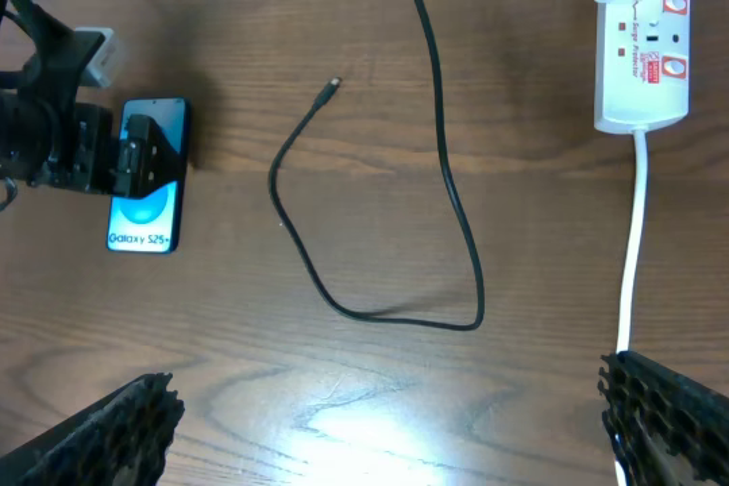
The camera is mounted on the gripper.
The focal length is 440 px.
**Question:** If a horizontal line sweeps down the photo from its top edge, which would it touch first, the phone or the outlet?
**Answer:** The outlet.

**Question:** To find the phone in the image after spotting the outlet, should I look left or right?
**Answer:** Left.

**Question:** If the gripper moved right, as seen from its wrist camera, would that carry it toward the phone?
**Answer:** No.

